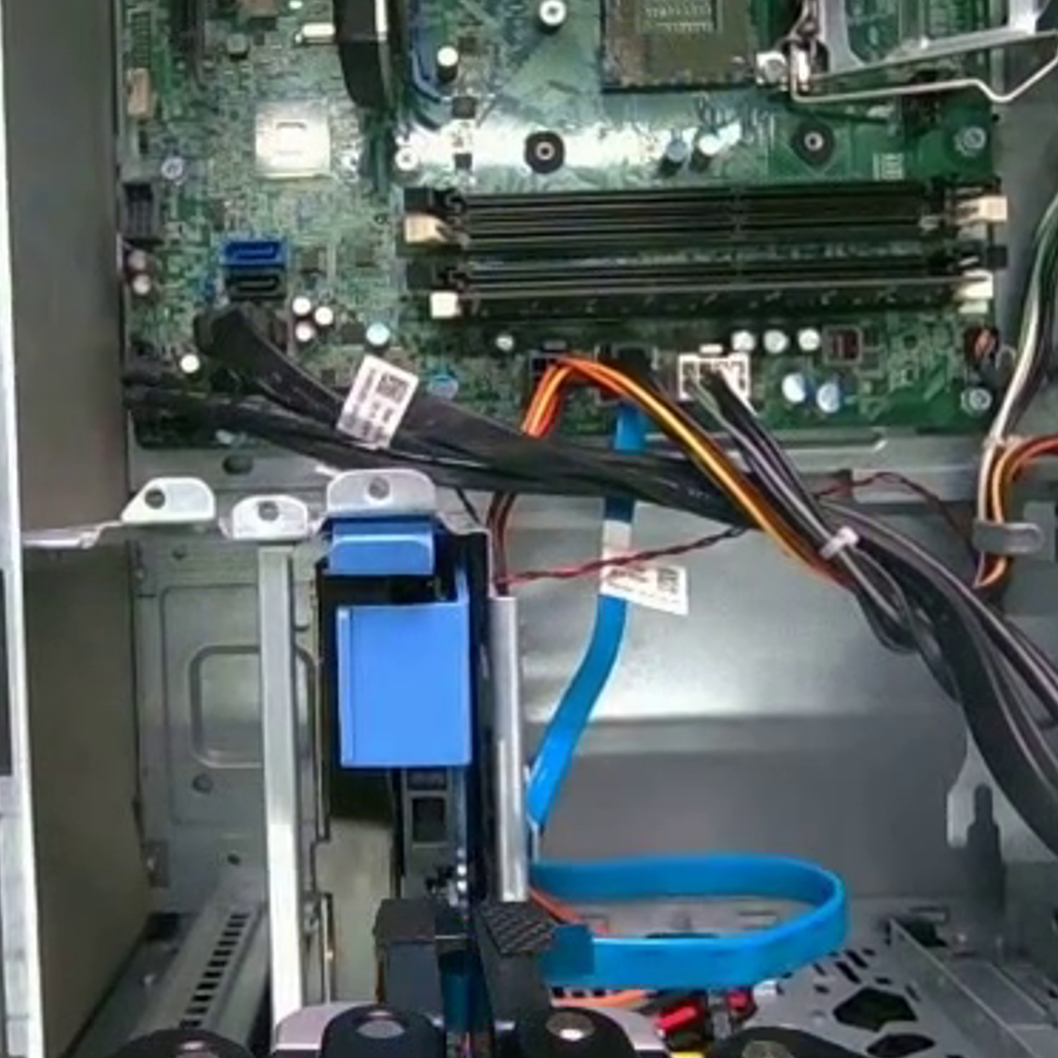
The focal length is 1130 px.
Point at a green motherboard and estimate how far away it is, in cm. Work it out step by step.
Pixel: (564, 166)
Endpoints: (126, 129), (994, 129)
Span in the image = 994 − 126 = 868 px
Real span ≈ 24.3 cm
Distance = focal length × real span / span in the image = 1130 × 24.3 / 868 = 31.6 cm
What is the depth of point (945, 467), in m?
0.321
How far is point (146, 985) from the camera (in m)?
0.293
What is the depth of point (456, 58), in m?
0.308
